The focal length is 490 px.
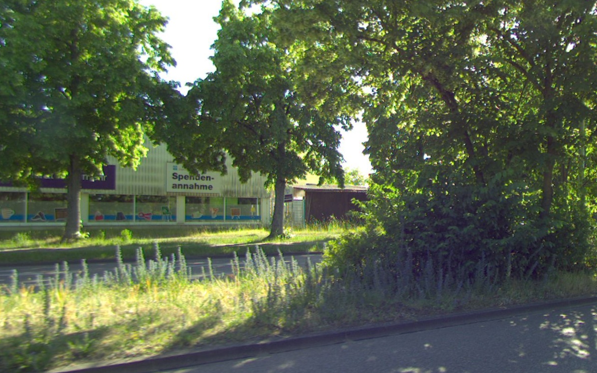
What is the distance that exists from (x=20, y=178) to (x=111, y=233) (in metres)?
4.99

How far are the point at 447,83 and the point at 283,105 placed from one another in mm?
21414

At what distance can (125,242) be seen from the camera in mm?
21088

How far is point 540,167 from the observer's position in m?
7.68

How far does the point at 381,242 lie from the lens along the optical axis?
8197 mm

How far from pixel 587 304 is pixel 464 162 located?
3.17 m

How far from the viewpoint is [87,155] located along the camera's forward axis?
2426 centimetres

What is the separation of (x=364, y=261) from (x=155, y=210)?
91.2ft

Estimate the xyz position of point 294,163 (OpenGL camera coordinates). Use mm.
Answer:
(-182, 1175, -26671)

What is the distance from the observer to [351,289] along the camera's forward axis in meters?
7.33

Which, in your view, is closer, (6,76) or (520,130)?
(520,130)

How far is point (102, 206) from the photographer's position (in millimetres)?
32765

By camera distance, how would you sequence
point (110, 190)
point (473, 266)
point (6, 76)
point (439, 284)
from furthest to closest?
point (110, 190)
point (6, 76)
point (473, 266)
point (439, 284)

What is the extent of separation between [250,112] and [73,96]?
741 centimetres

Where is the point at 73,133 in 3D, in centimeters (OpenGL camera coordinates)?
(-876, 198, -2095)

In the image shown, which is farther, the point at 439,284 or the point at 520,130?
the point at 520,130

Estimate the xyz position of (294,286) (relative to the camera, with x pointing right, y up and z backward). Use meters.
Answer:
(-0.04, -1.28, -6.55)

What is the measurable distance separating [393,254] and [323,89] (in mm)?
3202

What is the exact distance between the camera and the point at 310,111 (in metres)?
31.6

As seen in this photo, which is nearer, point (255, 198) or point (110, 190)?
point (110, 190)

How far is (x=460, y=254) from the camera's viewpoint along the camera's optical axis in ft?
25.7

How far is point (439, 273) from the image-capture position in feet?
25.4

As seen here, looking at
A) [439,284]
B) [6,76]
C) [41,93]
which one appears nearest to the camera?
[439,284]
